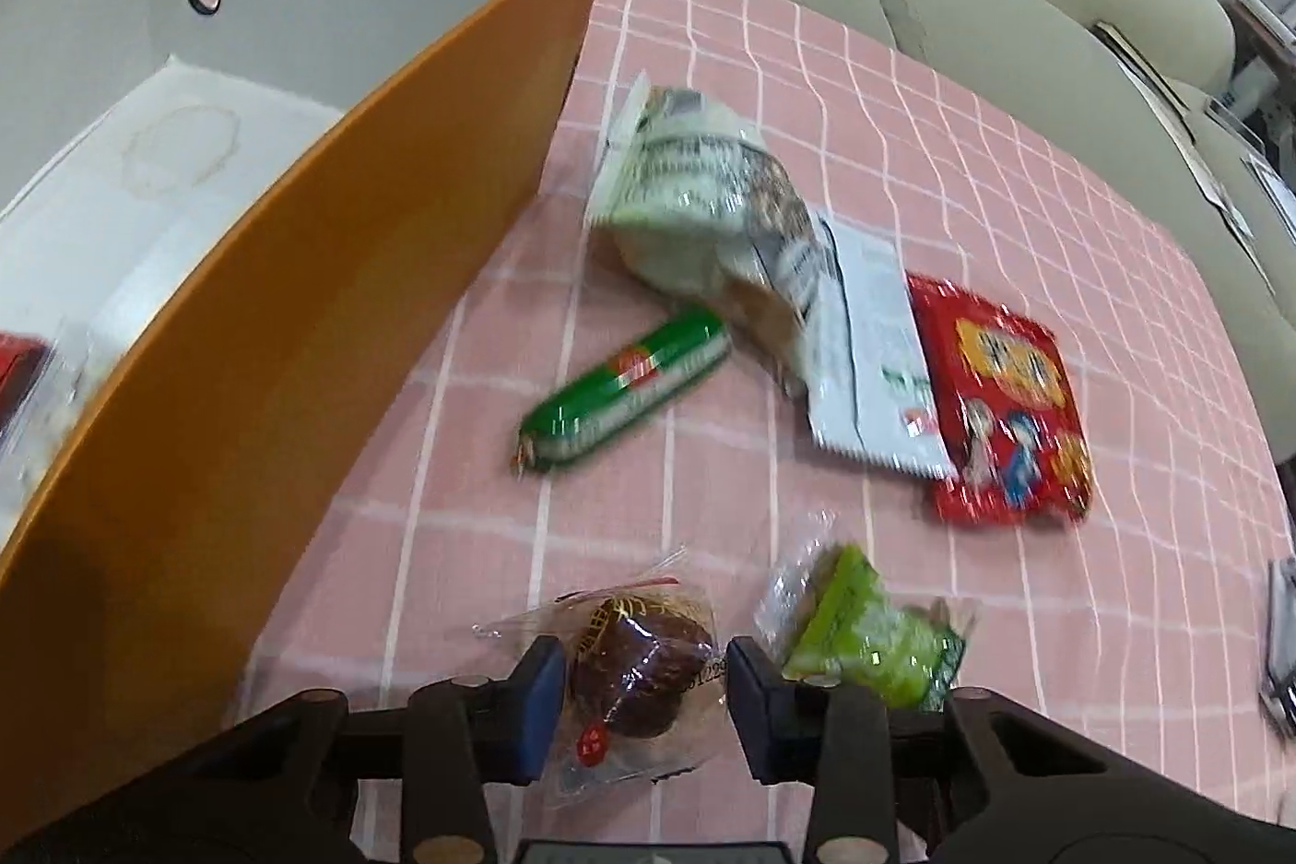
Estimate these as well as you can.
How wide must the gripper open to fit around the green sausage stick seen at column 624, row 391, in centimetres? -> roughly 2.1 centimetres
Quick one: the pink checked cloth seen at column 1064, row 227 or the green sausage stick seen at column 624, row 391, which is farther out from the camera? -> the pink checked cloth
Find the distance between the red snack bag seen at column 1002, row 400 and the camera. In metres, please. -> roughly 0.253 metres
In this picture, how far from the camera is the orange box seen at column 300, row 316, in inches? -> roughly 4.3 inches
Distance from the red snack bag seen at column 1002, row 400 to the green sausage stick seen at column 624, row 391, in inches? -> roughly 6.3 inches
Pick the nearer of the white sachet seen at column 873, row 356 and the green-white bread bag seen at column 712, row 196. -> the green-white bread bag
